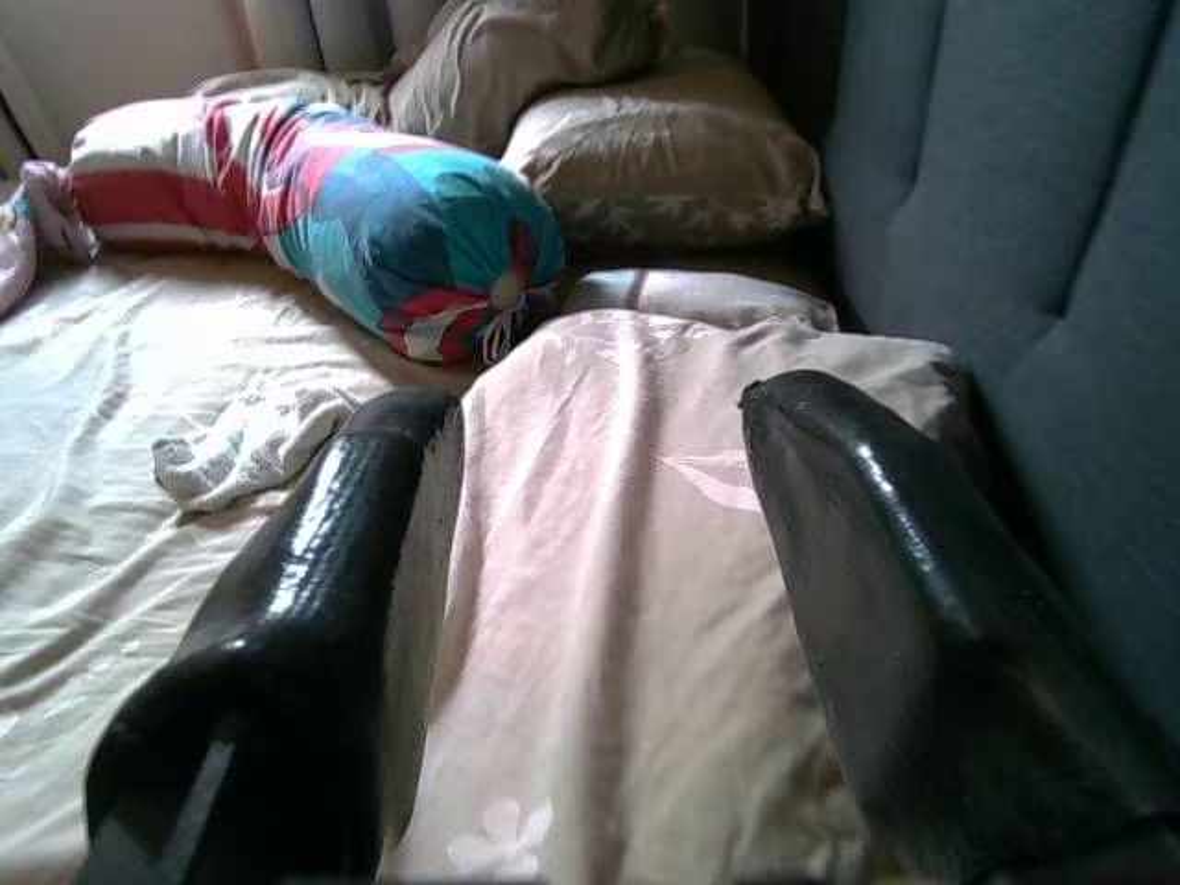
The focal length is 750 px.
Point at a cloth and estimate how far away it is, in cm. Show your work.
Location: (268, 434)
Opposite edges: (167, 490), (346, 395)
Apparent size = √((346 - 167)² + (490 - 395)²) = 203 px
Actual size ≈ 16.9 cm
Depth = focal length · actual size / apparent size = 750 · 16.9 / 203 = 62.4 cm
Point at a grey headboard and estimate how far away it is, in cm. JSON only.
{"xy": [1002, 139], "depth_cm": 47.7}
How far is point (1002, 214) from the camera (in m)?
0.480
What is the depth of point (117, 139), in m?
1.011
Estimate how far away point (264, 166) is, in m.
0.895
